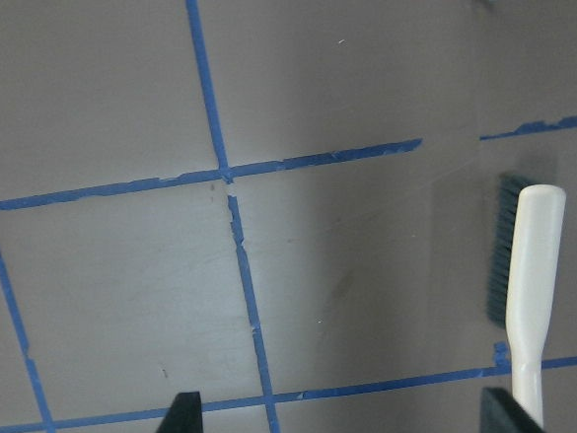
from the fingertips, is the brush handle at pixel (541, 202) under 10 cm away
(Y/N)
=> N
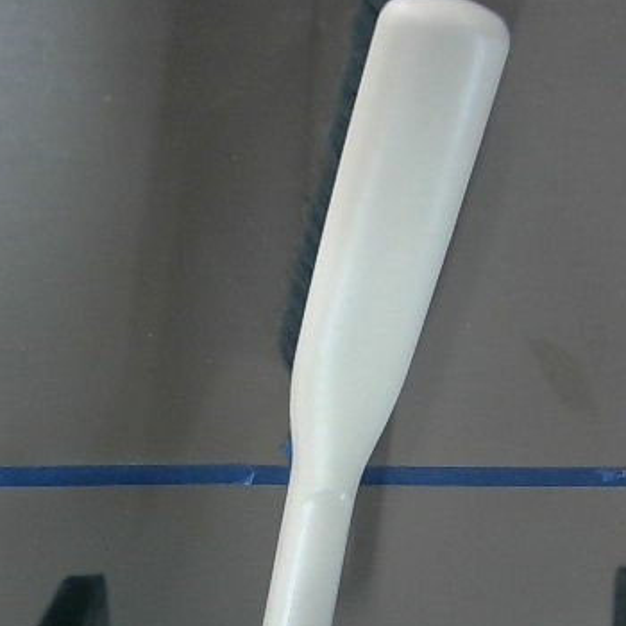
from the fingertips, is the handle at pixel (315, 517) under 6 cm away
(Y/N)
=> N
